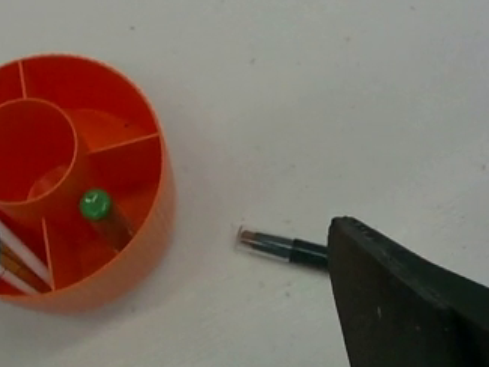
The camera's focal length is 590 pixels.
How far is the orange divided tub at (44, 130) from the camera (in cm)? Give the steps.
True size ≈ 15.4 cm
Edge pixels: (4, 65), (121, 294)
Apparent size = √((121 - 4)² + (294 - 65)²) = 257 px
Distance = focal length × true size / apparent size = 590 × 15.4 / 257 = 35.4 cm
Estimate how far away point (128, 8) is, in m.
0.485
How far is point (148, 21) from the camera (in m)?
0.478
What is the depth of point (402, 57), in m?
0.444
